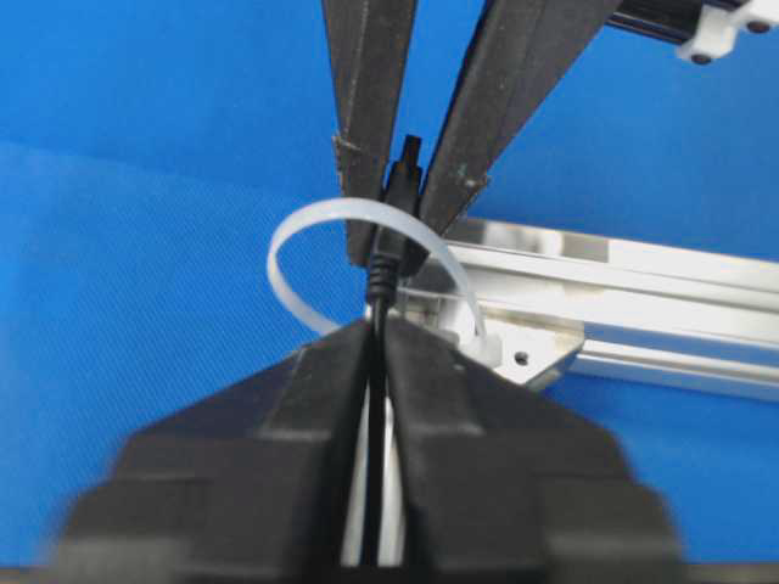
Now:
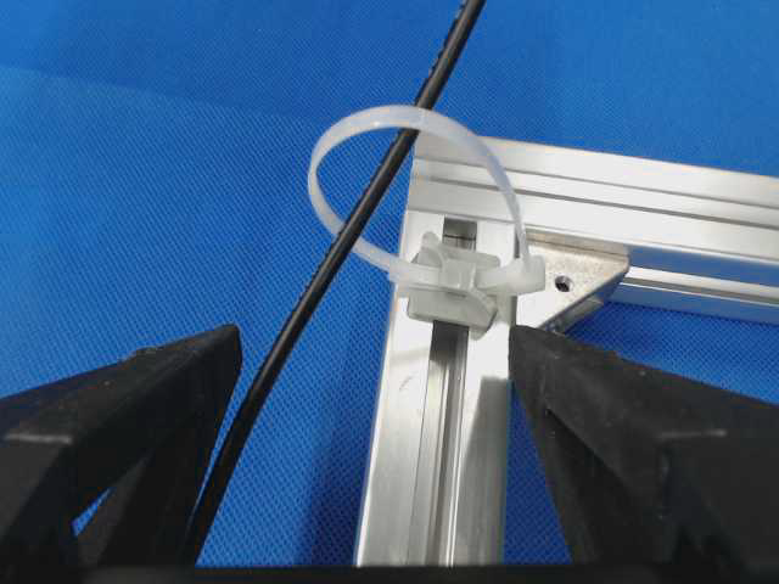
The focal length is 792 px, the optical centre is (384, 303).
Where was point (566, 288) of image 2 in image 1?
[525, 363]
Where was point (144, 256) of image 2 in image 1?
[116, 326]
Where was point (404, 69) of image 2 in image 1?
hidden
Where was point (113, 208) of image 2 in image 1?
[87, 279]
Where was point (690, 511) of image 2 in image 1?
on the gripper
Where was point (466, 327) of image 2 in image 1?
hidden
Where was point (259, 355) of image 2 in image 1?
hidden
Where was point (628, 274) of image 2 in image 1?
[586, 348]
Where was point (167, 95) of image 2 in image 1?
[143, 167]
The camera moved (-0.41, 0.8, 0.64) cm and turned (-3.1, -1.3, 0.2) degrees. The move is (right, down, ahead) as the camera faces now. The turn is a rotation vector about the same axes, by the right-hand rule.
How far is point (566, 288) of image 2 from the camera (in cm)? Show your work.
Match in image 1: (525, 363)
Lens distortion: small
Corrected for the turn = (525, 363) rotated by (3.1, 1.3, -0.2) degrees = (543, 320)
Parallax in y = 320 - 288 = 32 px
Pixels from centre = 320 - 303 = 17 px
Depth = (focal length × move down - pixels from centre × move ahead) / parallax = (792 × 0.8 - 17 × 0.64) / 32 = (633.6 - 10.88) / 32 = 622.72 / 32 = 19.5 cm
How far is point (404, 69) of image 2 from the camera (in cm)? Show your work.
Match in image 1: hidden, so can't triangulate
Estimated depth ≈ 25.8 cm
